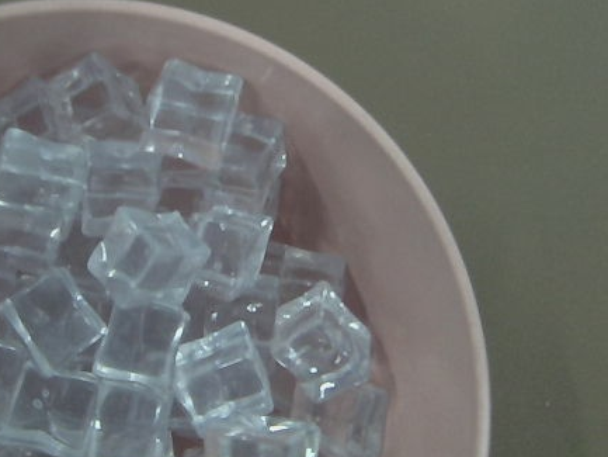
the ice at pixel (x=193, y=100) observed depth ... 19 cm.
